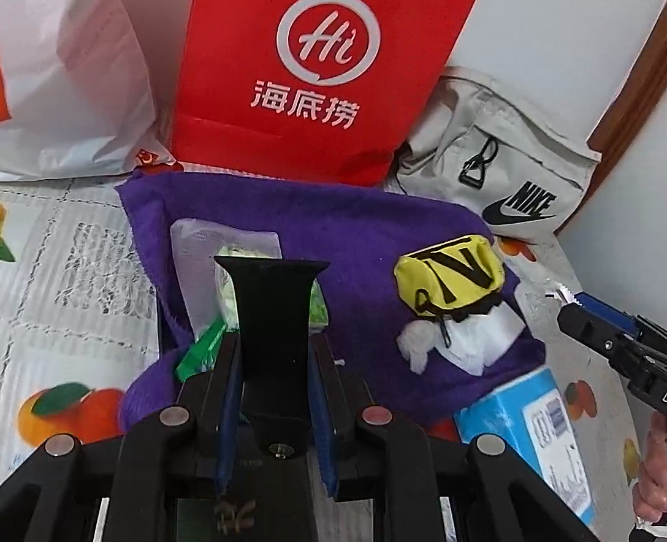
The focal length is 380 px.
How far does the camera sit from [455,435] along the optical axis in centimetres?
27.6

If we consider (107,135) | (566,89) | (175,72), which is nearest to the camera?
(107,135)

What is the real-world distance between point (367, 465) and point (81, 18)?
0.262 metres

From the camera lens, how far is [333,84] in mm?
296

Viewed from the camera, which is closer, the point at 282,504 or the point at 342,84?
the point at 282,504

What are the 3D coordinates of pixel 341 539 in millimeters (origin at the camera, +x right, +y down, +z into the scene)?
(13, 173, 198)

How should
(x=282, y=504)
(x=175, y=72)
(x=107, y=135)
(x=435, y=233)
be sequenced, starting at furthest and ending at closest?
1. (x=435, y=233)
2. (x=175, y=72)
3. (x=107, y=135)
4. (x=282, y=504)

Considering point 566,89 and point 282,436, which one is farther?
point 566,89

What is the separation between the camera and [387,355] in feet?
0.949

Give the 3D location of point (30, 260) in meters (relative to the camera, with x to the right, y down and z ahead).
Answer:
(-0.218, -0.004, 0.209)

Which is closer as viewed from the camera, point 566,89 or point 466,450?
point 466,450

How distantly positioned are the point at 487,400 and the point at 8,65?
1.298 ft

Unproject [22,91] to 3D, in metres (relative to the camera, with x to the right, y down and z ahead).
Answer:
(-0.192, -0.113, 0.156)

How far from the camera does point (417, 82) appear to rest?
307mm

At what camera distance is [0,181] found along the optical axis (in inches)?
8.67

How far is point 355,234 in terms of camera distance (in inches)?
14.15

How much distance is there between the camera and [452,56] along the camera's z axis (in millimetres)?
420

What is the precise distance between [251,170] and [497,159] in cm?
27.7

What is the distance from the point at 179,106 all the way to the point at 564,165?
19.25 inches

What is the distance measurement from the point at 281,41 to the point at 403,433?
11.32 inches

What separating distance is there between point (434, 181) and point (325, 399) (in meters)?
0.375

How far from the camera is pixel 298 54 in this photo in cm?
26.8

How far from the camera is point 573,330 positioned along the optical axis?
0.192 m
